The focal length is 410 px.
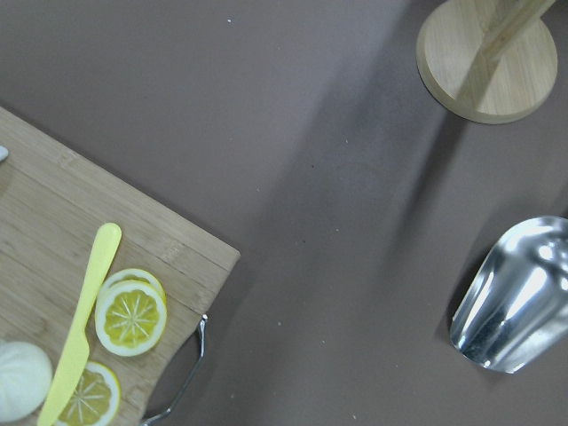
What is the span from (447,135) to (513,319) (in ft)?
0.611

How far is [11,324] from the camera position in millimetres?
350

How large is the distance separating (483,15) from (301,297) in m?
0.353

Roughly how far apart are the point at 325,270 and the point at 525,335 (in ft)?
0.596

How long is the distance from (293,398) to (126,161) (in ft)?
0.892

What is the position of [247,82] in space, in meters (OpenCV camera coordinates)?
(-0.039, -0.134, 0.425)

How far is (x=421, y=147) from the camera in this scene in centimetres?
41.5

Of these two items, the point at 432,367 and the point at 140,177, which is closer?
the point at 432,367

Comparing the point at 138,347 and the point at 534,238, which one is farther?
the point at 534,238

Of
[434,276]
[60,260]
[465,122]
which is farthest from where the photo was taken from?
[465,122]

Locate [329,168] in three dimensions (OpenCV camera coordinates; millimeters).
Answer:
(44, -43, 408)

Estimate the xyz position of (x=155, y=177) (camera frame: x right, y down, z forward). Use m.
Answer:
(-0.126, -0.033, 0.400)

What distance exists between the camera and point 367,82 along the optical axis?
1.408 feet

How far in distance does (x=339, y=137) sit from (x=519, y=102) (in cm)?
18.8

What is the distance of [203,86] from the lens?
1.387 feet

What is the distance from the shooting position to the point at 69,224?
370 millimetres

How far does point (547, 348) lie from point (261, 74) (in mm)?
371

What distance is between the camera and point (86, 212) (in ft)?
1.224

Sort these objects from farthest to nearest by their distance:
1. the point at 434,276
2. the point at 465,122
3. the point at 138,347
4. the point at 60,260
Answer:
1. the point at 465,122
2. the point at 434,276
3. the point at 60,260
4. the point at 138,347

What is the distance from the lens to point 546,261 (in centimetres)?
36.2

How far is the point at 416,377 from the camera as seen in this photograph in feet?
1.206

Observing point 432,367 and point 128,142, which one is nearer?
point 432,367

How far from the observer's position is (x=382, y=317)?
0.378m
